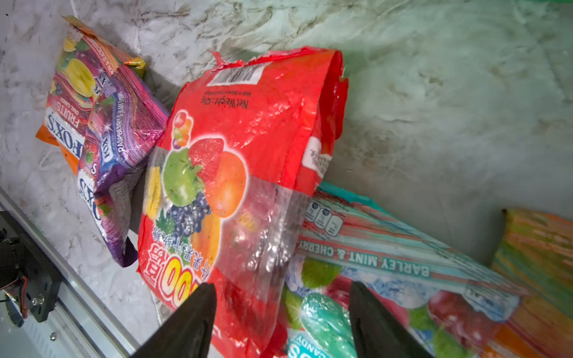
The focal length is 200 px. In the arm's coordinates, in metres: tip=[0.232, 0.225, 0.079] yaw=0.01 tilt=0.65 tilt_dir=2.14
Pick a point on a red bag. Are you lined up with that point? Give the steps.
Red bag: at (239, 160)
Spot straight below the gripper: (283, 292)
Gap right in the image ~ -0.026 m
Gap up in the image ~ 0.060 m
Image right, in the arm's axes = (cos(yaw), sin(yaw)) = (cos(0.01), sin(0.01)) = (1.000, 0.010)
Image up, in the arm's axes = (-sin(yaw), cos(yaw)) = (-0.010, 1.000)
Move = gap right * image right + gap up * image up = -0.026 * (1.000, 0.010) + 0.060 * (-0.010, 1.000) = (-0.027, 0.060) m
Goal = tip + move = (0.232, 0.225) + (-0.027, 0.060) = (0.205, 0.285) m
Distance to move = sqrt((-0.027)**2 + 0.060**2) = 0.066 m
Lined up (within 0.02 m)? 0.066 >= 0.02, so no
